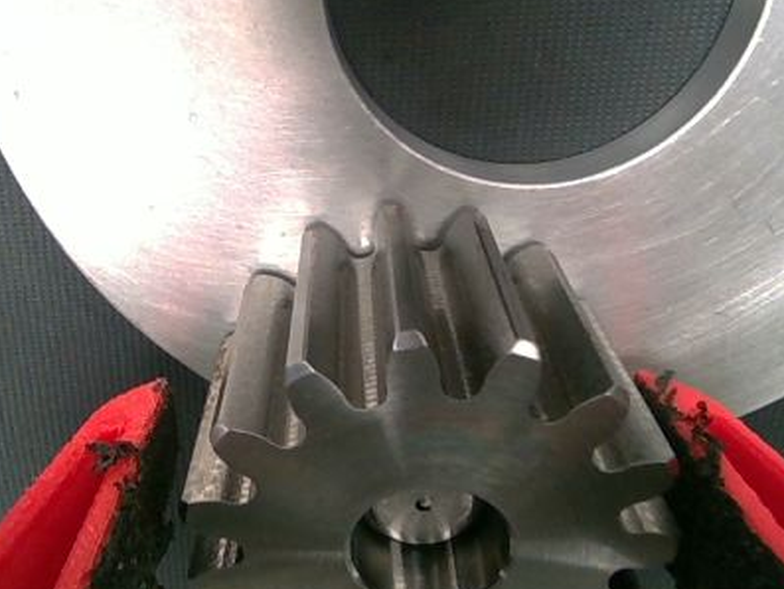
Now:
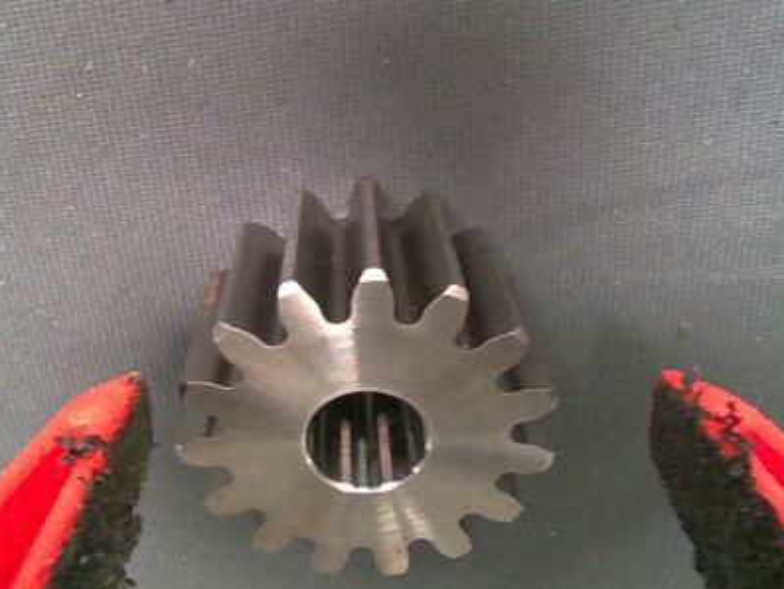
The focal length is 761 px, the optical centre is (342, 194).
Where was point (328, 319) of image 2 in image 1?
moved
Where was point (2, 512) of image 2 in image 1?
on the gripper
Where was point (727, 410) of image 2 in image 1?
on the gripper
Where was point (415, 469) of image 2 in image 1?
moved
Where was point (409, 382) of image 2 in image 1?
moved
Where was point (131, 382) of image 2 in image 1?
on the gripper
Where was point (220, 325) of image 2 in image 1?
moved
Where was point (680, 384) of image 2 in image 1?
on the gripper
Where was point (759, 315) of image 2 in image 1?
out of view
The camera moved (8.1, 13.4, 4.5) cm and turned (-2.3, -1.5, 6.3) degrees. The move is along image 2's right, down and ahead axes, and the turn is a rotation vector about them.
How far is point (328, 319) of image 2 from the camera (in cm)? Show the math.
Same point in image 1: it moved, so can't triangulate
Depth by eye ≈ 8.8 cm
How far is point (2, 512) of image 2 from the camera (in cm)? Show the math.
Same point in image 1: it moves with the camera, so can't triangulate
Depth by eye ≈ 6.7 cm
